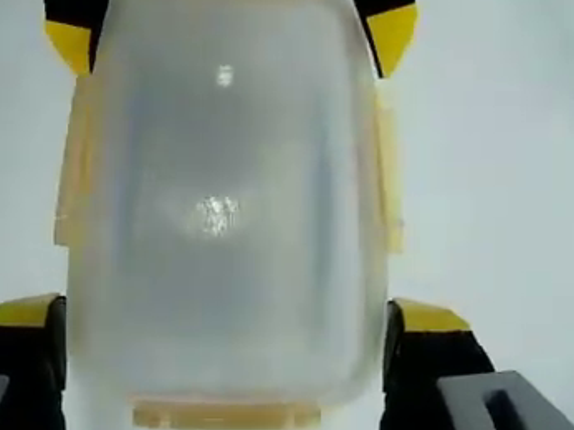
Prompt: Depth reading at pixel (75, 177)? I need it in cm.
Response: 13.1 cm.

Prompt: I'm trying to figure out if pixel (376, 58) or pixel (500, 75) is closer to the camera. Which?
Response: Pixel (376, 58).

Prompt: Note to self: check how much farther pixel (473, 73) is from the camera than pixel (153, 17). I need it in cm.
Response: 9.6 cm.

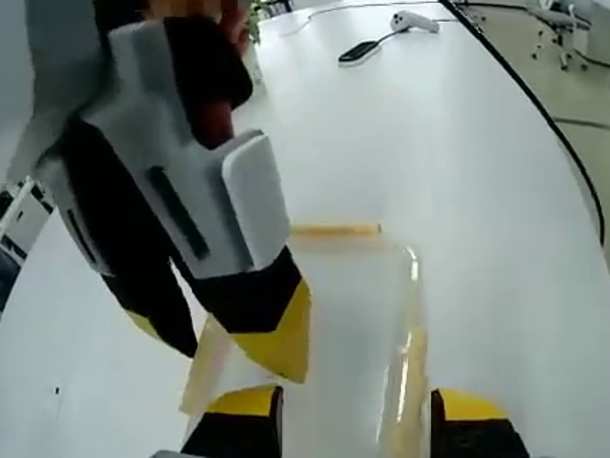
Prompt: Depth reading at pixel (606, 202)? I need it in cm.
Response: 94.0 cm.

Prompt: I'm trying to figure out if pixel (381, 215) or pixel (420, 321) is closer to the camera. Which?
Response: Pixel (420, 321).

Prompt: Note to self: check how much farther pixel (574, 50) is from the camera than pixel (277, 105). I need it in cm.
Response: 140.2 cm.

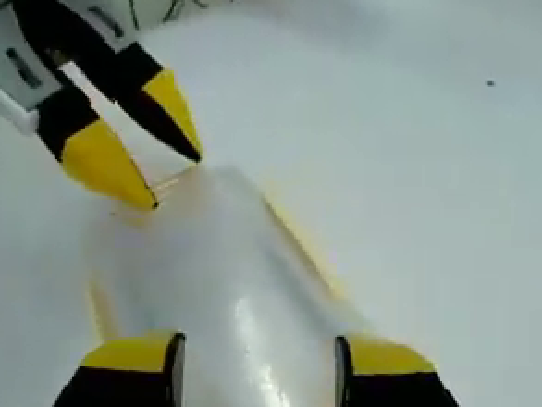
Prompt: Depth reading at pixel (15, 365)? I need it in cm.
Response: 22.9 cm.

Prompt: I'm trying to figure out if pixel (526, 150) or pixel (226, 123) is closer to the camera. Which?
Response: Pixel (526, 150).

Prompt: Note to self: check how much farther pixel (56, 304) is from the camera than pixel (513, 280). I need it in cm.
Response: 3.5 cm.

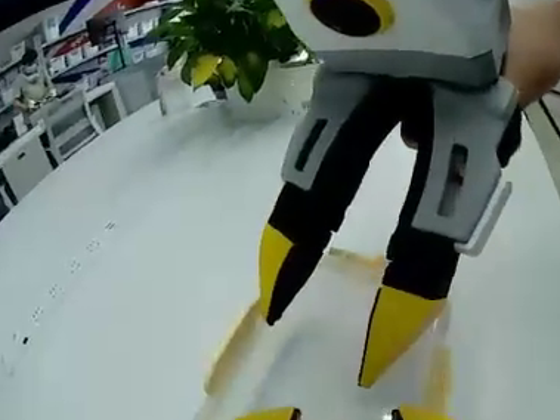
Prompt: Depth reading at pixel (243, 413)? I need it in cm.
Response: 18.9 cm.

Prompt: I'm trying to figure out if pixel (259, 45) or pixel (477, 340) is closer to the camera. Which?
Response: Pixel (477, 340).

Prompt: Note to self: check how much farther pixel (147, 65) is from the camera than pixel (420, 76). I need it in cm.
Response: 170.6 cm.

